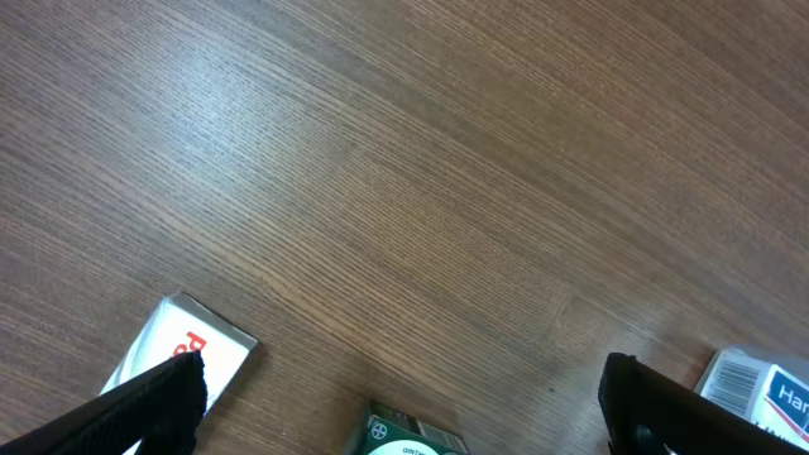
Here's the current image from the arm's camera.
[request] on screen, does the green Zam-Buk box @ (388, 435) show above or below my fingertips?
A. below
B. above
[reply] A. below
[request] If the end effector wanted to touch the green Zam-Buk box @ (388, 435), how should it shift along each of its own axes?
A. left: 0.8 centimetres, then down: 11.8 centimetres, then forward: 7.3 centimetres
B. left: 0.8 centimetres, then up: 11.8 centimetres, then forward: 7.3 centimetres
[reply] A. left: 0.8 centimetres, then down: 11.8 centimetres, then forward: 7.3 centimetres
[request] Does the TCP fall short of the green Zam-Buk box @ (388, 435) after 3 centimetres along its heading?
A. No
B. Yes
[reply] B. Yes
